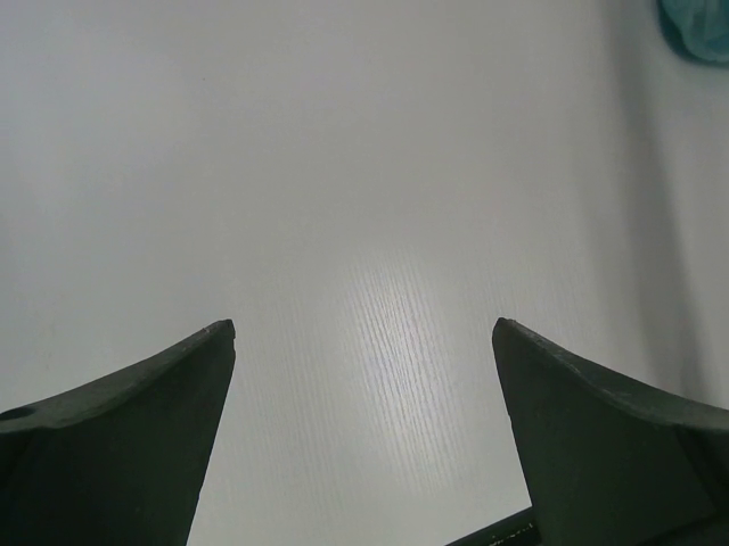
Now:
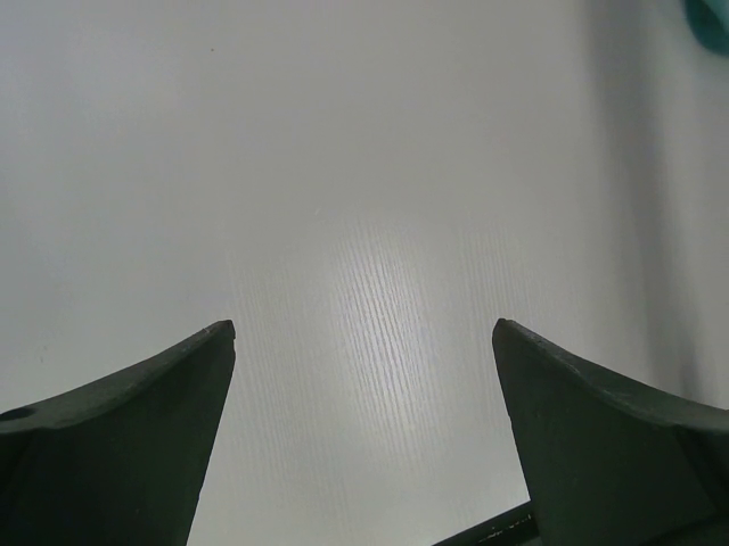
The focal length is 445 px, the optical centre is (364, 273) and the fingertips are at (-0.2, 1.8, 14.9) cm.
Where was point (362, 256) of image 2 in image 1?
[359, 263]
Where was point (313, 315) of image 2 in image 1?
[305, 321]
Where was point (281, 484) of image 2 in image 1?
[275, 487]
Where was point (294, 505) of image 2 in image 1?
[288, 509]
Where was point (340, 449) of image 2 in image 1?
[332, 454]
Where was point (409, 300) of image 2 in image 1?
[398, 307]
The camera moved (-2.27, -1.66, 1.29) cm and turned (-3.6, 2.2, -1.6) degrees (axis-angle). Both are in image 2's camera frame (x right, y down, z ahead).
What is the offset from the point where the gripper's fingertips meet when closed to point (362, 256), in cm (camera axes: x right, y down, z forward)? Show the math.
Same point in image 1: (359, 263)
Lens distortion: small
Corrected for the turn = (359, 263) rotated by (3.6, -2.2, 1.6) degrees = (343, 235)
Disparity in y = 235 - 256 = -21 px
Pixels from centre = 235 - 273 = -38 px
Depth = (focal length * move down - pixels from centre * move ahead) / disparity = (445 * (-1.66) - (-38) * 1.29) / (-21) = (-738.7 - (-49.02)) / (-21) = -689.68 / (-21) = 32.8 cm
Right of the camera = (x - centre x) * depth / focal length = (362 - 364) * 32.8 / 445 = -0.1 cm
Down from the camera = (y - centre y) * depth / focal length = (256 - 273) * 32.8 / 445 = -1.3 cm
From the fingertips = (right, down, depth) - fingertips = (-0.1, -1.3, 32.8) - (-0.2, 1.8, 14.9) = (0.1, -3.1, 17.9) cm
Between the fingers? no
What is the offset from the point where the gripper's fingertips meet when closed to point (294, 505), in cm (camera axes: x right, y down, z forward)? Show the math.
Same point in image 1: (288, 509)
Lens distortion: small
Corrected for the turn = (288, 509) rotated by (3.6, -2.2, 1.6) degrees = (267, 474)
Disparity in y = 474 - 505 = -31 px
Pixels from centre = 474 - 273 = 201 px
Depth = (focal length * move down - pixels from centre * move ahead) / disparity = (445 * (-1.66) - 201 * 1.29) / (-31) = (-738.7 - 259.29) / (-31) = -997.99 / (-31) = 32.2 cm
Right of the camera: about -5.1 cm
Down from the camera: about 17.1 cm
From the fingertips = (right, down, depth) - fingertips = (-5.1, 17.1, 32.2) - (-0.2, 1.8, 14.9) = (-4.9, 15.3, 17.3) cm
Between the fingers? no
